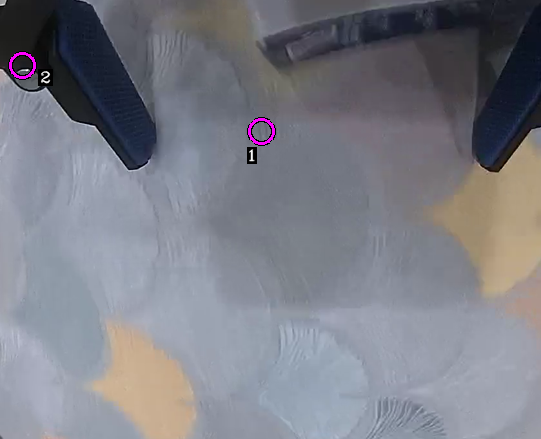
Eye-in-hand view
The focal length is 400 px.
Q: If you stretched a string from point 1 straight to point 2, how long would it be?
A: ~7.0 cm
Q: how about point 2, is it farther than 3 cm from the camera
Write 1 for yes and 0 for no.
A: 1
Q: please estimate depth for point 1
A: ~11.7 cm
